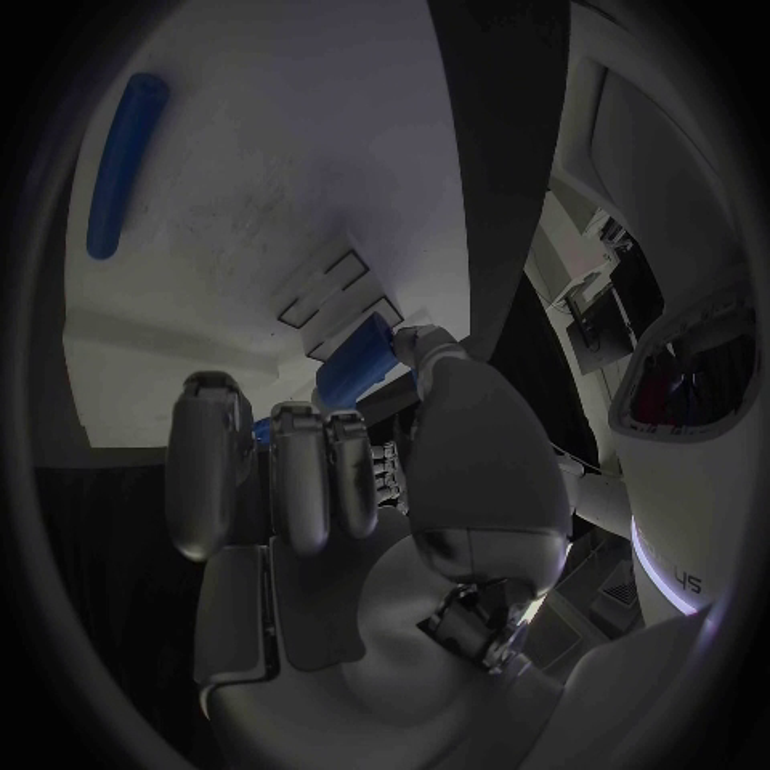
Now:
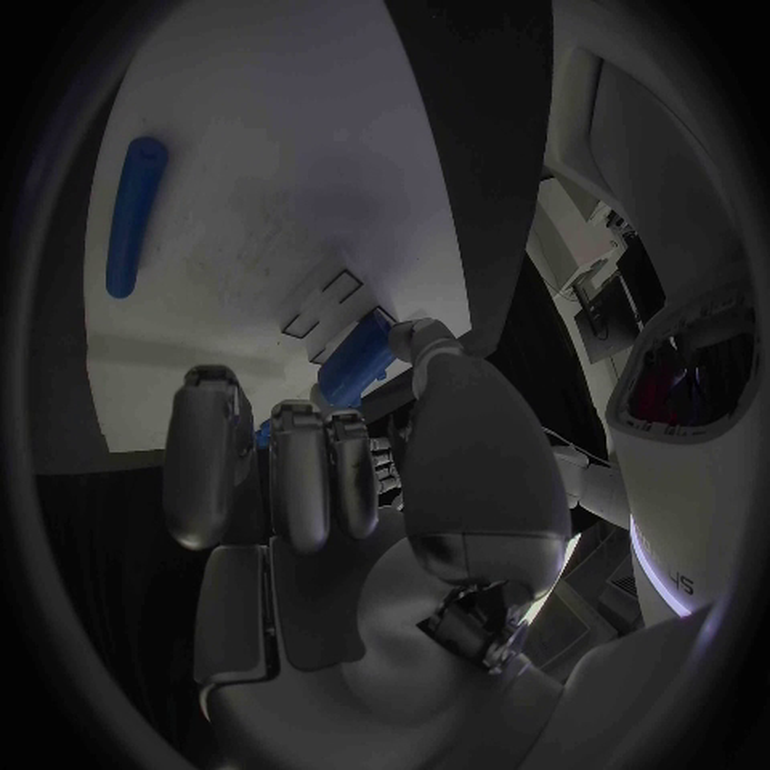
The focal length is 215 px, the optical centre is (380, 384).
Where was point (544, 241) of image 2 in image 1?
[538, 253]
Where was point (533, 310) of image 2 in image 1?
[527, 321]
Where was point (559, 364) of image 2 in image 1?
[551, 375]
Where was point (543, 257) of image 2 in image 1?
[537, 269]
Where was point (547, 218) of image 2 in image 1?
[541, 231]
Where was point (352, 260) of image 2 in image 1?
[358, 242]
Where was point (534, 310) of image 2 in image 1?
[528, 321]
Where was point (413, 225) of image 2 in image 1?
[423, 212]
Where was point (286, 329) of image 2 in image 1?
[282, 316]
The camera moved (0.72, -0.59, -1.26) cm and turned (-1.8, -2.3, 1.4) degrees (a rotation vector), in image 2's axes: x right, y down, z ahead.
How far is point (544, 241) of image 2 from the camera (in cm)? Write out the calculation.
In image 1: (538, 253)
Lens distortion: too large to triangulate
Estimated depth ~ 99.4 cm
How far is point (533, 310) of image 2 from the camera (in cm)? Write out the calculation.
In image 1: (527, 321)
Lens distortion: too large to triangulate
Estimated depth ~ 112.2 cm
